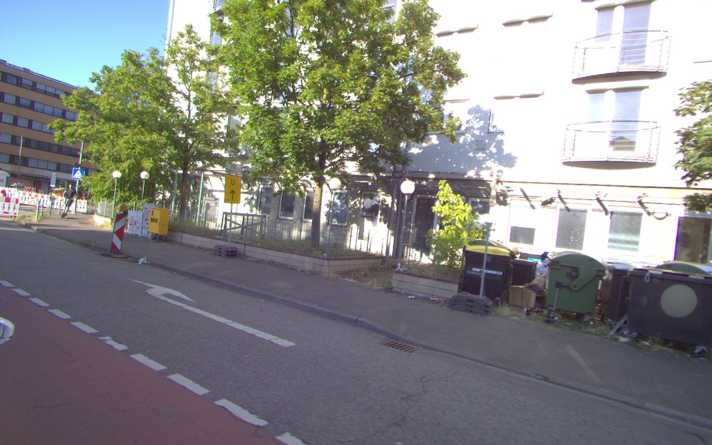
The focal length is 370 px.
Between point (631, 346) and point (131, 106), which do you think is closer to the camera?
point (631, 346)

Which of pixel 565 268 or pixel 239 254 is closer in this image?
pixel 565 268

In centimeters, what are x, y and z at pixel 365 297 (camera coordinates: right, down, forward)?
(19, 143, 833)

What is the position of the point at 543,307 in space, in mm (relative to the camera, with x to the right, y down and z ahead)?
(4456, 1745, 8778)

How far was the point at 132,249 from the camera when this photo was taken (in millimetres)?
12011

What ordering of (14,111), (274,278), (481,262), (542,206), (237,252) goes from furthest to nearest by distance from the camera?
(14,111) → (542,206) → (237,252) → (274,278) → (481,262)

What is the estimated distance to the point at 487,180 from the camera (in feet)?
45.8

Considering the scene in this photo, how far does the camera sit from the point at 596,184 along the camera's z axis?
1220 centimetres

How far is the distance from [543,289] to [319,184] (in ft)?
24.0

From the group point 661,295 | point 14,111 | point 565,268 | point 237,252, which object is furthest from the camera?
point 14,111

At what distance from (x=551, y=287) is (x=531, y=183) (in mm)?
6396

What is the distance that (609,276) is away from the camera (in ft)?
25.4

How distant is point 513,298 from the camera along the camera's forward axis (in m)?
9.16

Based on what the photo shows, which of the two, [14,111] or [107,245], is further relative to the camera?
[14,111]

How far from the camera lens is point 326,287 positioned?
906 centimetres

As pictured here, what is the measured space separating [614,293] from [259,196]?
16653 millimetres

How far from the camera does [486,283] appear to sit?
8134 mm

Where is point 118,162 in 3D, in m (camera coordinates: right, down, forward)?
(-12.14, -3.42, 18.55)

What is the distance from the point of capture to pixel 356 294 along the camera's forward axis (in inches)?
337

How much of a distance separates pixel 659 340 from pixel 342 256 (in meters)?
7.96

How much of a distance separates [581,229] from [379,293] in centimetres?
815

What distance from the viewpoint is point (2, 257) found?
8.22 metres

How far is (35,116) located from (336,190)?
6960 cm
